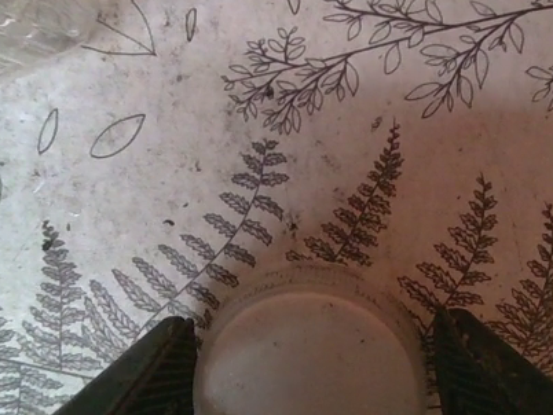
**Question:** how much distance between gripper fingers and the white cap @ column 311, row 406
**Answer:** 0.012 meters

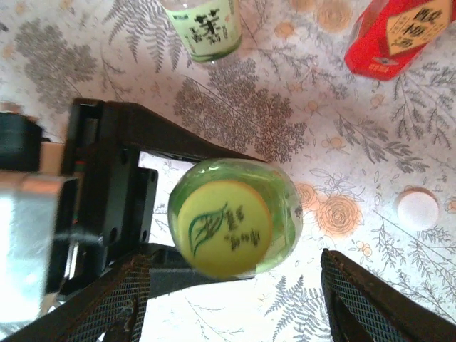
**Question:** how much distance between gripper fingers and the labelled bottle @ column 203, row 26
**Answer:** 0.200 meters

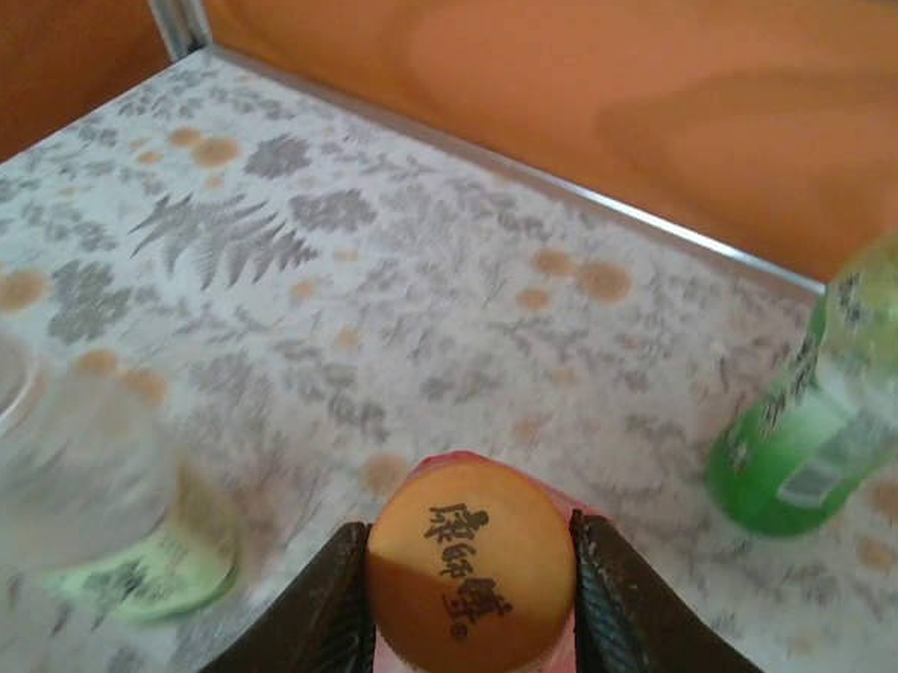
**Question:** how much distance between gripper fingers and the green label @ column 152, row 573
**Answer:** 0.184 meters

